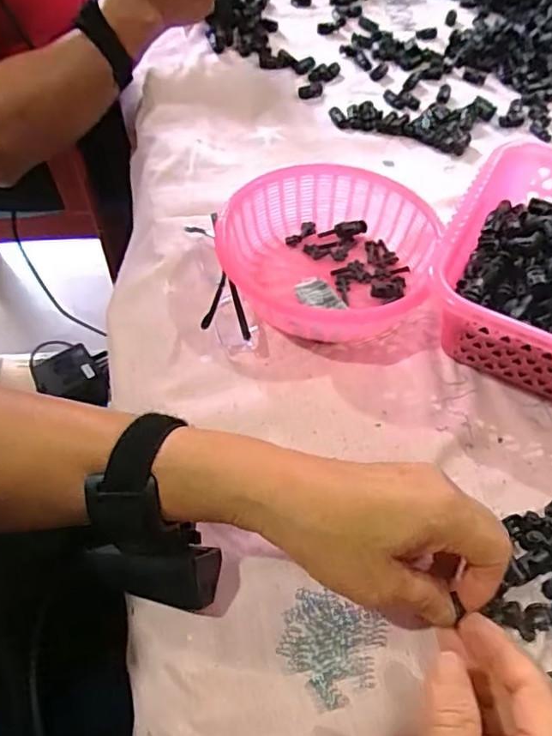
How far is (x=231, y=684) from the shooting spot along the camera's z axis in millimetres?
283

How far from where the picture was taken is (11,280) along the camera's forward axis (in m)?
1.23

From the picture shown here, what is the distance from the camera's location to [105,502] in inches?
10.70

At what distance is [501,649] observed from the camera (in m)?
0.25

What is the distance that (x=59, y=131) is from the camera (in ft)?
1.93

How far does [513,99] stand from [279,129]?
0.28 metres

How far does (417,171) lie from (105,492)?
17.68 inches

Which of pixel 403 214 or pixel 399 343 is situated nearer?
pixel 399 343

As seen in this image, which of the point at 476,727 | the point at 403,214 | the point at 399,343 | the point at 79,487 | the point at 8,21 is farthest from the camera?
the point at 8,21

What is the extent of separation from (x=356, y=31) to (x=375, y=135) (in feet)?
0.71

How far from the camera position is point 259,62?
68.1 cm

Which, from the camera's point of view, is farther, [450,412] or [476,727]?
[450,412]

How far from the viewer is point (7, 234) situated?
791 mm

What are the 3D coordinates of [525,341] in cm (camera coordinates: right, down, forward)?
(16.1, -1.5, 36.0)

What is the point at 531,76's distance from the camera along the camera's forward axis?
685 millimetres

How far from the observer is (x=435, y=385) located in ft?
1.33

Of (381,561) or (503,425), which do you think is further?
(503,425)

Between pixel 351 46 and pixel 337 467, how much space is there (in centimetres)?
59.6

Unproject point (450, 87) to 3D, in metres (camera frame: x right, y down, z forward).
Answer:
(0.198, -0.310, 0.663)

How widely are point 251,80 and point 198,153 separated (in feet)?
0.50

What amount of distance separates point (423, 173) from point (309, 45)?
0.817 ft

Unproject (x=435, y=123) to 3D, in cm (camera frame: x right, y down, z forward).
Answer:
(16.7, -24.9, 61.0)

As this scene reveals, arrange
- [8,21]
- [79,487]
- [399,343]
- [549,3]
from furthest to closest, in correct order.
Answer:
1. [549,3]
2. [8,21]
3. [399,343]
4. [79,487]
